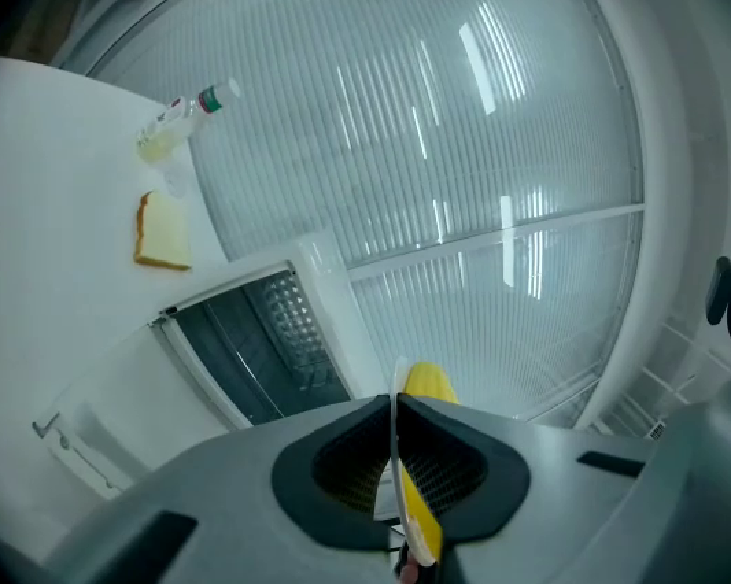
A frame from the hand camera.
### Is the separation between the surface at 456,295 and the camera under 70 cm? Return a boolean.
True

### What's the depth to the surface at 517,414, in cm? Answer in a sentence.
From the lens, the surface at 517,414 is about 81 cm away.

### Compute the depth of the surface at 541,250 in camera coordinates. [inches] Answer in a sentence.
From the lens, the surface at 541,250 is about 20 in away.

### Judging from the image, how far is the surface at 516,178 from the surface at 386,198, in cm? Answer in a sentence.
Between the surface at 516,178 and the surface at 386,198, the distance is 35 cm.

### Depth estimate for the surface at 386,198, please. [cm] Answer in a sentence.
From the viewpoint of this photo, the surface at 386,198 is 44 cm away.

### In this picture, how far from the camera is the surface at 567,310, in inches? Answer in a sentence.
The depth of the surface at 567,310 is 23 in.

